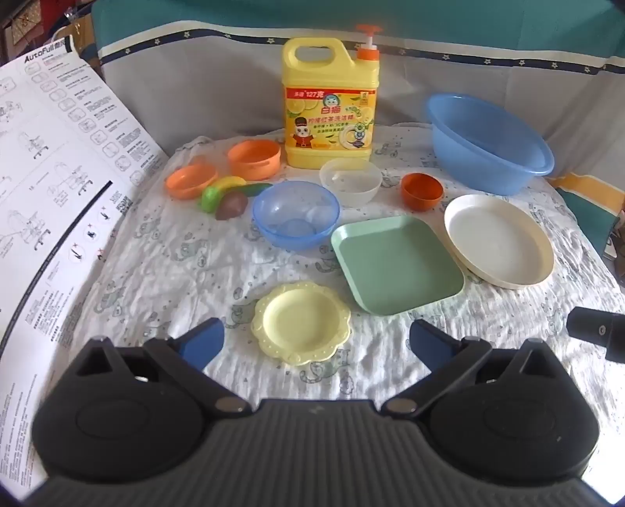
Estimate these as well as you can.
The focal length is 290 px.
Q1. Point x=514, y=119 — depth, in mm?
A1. 474

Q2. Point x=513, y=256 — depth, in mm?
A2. 349

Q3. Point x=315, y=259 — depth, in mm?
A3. 347

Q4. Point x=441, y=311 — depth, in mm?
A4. 296

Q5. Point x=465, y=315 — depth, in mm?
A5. 290

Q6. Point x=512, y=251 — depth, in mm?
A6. 355

